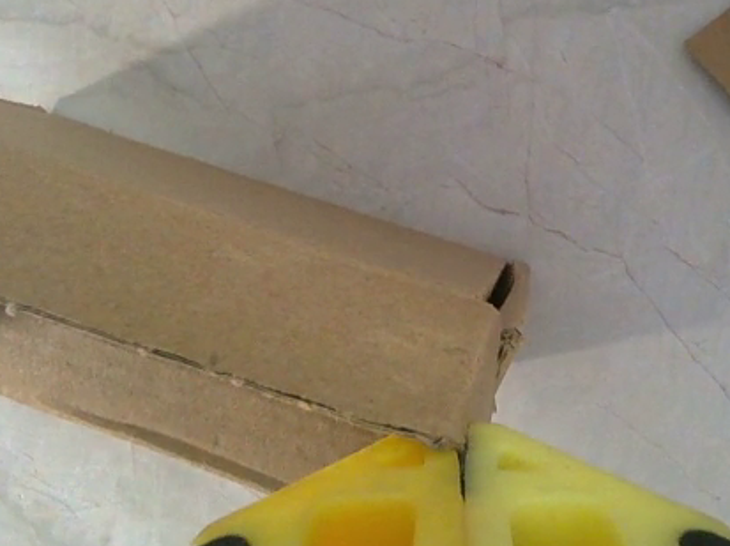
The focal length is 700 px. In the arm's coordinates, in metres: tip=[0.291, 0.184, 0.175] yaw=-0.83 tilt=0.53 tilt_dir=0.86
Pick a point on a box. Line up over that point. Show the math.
Box: at (235, 322)
Where the gripper would land: (491, 324)
Offset right in the image ≈ -0.033 m
Offset up in the image ≈ 0.018 m
Image right, in the arm's axes = (cos(yaw), sin(yaw)) = (cos(-0.83), sin(-0.83)) = (0.675, -0.738)
Image up, in the arm's axes = (-sin(yaw), cos(yaw)) = (0.738, 0.675)
Move = offset right · image right + offset up · image up = -0.033 · (0.675, -0.738) + 0.018 · (0.738, 0.675) = (-0.009, 0.037) m
Goal = tip + move = (0.291, 0.184) + (-0.009, 0.037) = (0.282, 0.221) m
Length of the move = √((-0.009)² + 0.037²) = 0.038 m
Lined up to begin with (within 0.02 m)? 0.038 ≥ 0.02, so no
